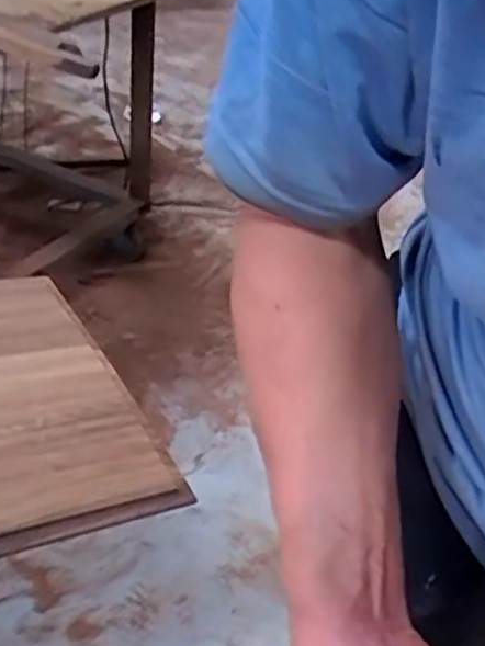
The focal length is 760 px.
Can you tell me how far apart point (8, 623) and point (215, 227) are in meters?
1.37

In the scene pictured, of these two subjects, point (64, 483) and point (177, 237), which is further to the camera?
point (177, 237)

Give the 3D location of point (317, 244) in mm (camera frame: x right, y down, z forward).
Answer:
(38, -40, 397)

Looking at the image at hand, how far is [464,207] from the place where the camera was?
0.957 ft

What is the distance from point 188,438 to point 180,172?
116.7cm

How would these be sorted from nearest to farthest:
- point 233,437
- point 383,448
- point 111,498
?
point 383,448 → point 111,498 → point 233,437

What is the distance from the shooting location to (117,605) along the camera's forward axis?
4.067ft

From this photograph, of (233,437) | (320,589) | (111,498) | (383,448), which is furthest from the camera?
(233,437)

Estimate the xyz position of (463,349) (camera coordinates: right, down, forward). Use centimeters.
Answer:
(11.4, 1.4, 39.6)

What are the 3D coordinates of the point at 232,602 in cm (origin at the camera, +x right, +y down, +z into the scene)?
(-1.8, 48.0, 126.9)

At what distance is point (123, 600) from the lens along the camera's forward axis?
125.1 centimetres

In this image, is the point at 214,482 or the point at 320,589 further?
the point at 214,482

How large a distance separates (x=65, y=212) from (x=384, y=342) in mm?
1962

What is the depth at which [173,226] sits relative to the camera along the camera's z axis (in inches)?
90.45

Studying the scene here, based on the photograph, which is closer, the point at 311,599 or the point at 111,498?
the point at 311,599

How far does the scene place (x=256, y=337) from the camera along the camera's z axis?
1.277ft

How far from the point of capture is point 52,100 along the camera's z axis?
8.878 feet

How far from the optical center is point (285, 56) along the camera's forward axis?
0.33 m

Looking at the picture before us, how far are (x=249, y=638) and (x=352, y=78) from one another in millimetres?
1096

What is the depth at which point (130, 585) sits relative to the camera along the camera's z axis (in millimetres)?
1279

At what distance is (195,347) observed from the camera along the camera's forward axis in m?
1.83

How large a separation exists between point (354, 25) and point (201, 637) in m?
1.11

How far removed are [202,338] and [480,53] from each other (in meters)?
1.61
